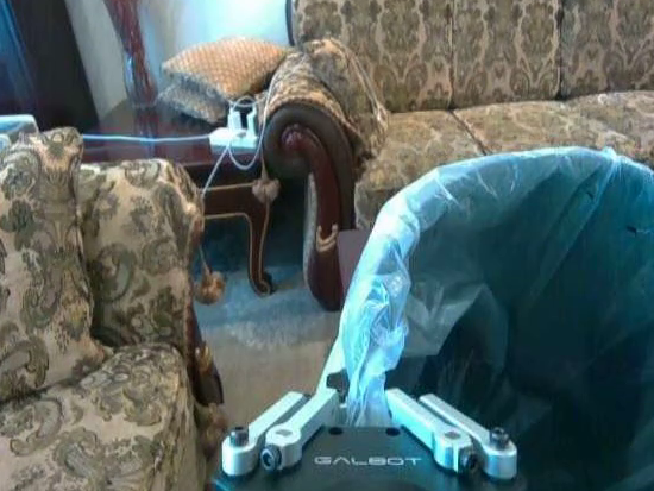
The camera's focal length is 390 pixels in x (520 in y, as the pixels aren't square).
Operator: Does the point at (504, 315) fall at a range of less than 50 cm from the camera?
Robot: yes
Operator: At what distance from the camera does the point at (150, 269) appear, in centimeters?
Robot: 86.0 cm
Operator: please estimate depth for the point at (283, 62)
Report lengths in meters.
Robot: 1.693 m
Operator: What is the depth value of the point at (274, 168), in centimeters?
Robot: 137.6 cm
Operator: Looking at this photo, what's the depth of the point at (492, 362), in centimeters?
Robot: 26.0 cm
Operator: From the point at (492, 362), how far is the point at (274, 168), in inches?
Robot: 46.7 in
